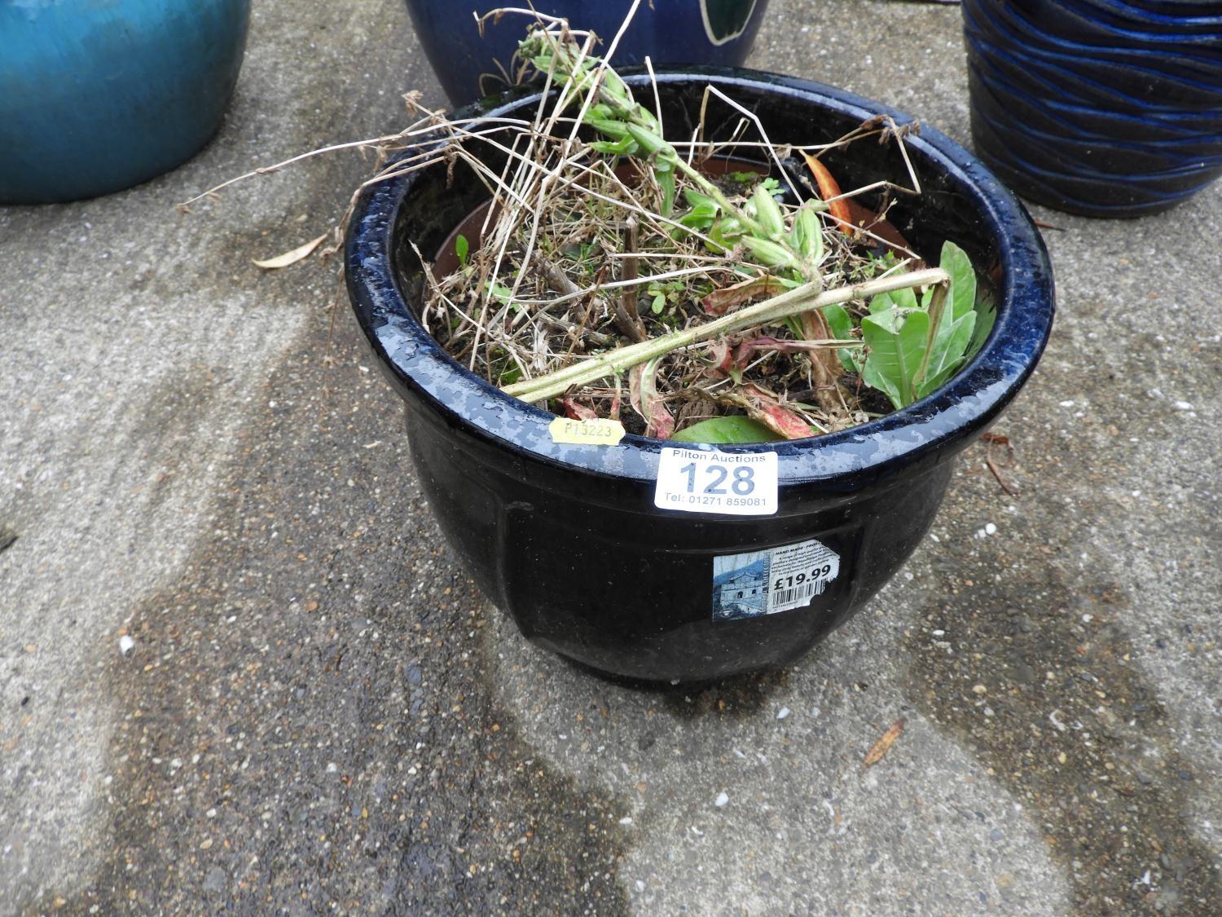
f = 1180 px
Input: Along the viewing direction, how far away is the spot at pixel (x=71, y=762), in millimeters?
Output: 852 mm, roughly.
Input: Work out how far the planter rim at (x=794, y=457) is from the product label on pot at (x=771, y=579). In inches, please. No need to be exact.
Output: Looks like 4 in.
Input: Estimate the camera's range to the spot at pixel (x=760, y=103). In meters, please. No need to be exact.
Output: Depth: 0.79 m.
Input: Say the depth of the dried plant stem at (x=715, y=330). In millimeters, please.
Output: About 623 mm.
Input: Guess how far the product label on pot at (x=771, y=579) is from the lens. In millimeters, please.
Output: 653 mm, roughly.
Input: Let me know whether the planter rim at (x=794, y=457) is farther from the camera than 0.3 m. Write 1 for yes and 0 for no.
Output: 1
